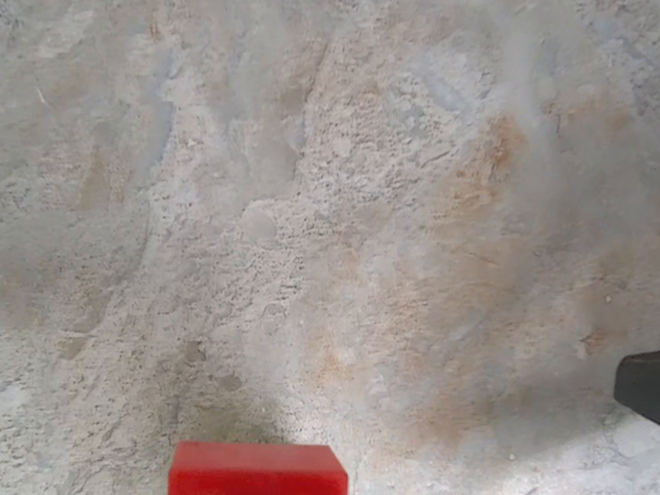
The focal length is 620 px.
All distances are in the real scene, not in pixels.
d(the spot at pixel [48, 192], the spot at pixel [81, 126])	0.02 m.
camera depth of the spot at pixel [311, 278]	0.17 m.
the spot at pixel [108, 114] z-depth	0.16 m.
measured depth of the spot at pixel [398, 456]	0.18 m.
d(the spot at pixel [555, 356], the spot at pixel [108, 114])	0.14 m.
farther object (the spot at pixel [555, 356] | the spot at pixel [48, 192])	The spot at pixel [555, 356].
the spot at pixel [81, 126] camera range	0.16 m.
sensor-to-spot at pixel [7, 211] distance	0.16 m.
